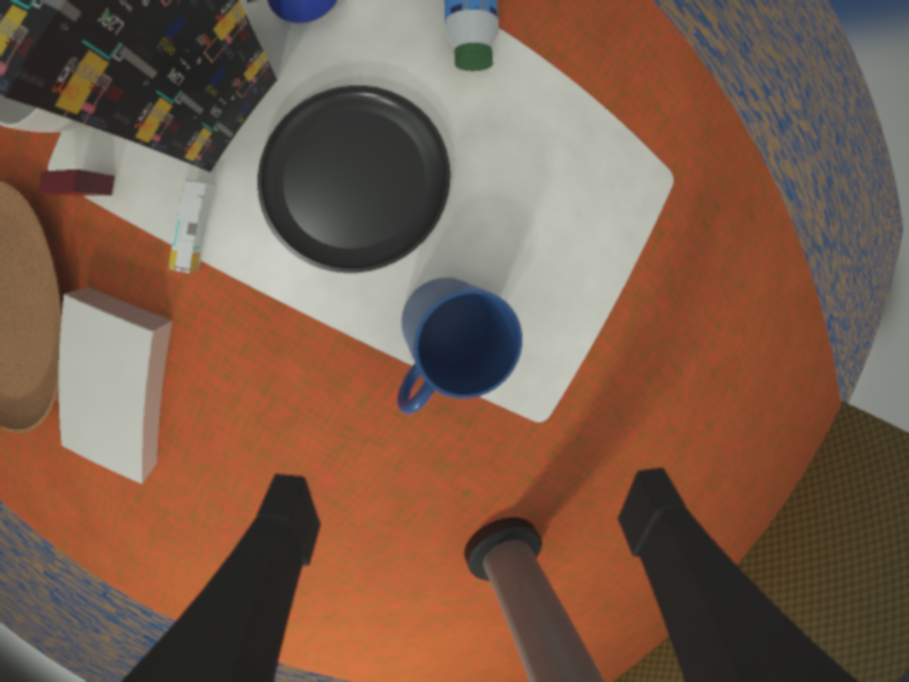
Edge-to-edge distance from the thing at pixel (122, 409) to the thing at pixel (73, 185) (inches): 3.1
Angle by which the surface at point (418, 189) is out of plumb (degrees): 87
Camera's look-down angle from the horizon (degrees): 69
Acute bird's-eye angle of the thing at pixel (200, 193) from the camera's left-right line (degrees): 75
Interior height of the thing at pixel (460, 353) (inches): 2.6
